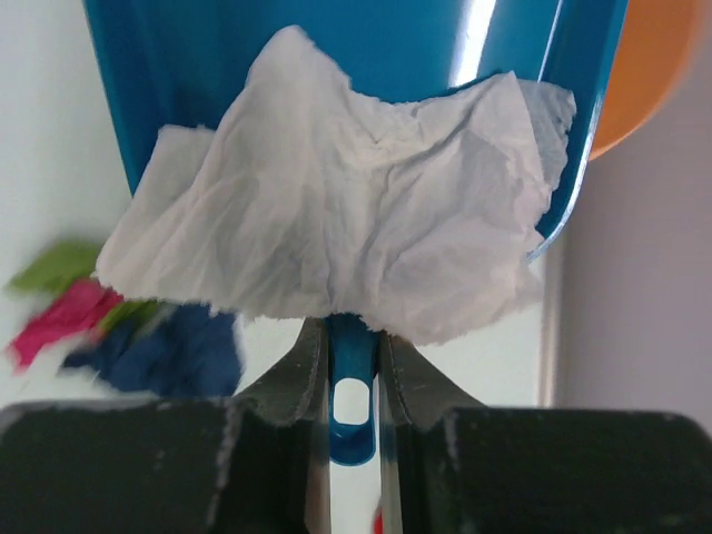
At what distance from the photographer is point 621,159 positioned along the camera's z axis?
0.461m

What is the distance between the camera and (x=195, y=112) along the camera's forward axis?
4.64 inches

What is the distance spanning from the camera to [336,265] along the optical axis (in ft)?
0.345

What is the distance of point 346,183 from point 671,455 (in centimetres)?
8.5

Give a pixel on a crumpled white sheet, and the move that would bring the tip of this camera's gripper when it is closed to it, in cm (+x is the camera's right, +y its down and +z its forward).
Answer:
(345,223), offset (-0.1, -2.6, -4.5)

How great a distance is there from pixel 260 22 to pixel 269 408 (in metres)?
0.096

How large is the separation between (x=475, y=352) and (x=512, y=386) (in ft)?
0.212

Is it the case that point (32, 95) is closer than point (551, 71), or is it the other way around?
point (551, 71)

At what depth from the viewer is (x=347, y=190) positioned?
4.17 inches

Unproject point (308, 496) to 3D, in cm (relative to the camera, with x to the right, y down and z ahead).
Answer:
(-0.7, 3.5, 6.4)

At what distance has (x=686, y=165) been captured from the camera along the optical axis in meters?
0.392

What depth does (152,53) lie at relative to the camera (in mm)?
107

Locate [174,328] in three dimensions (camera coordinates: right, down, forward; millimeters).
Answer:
(-169, 64, 413)

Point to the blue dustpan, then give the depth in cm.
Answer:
[223, 67], 11.6 cm

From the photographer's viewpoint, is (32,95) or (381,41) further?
(32,95)

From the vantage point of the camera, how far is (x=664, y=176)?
413mm

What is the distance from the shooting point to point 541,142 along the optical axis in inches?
4.50

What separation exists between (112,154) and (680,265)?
536mm

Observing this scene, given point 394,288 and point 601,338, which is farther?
point 601,338
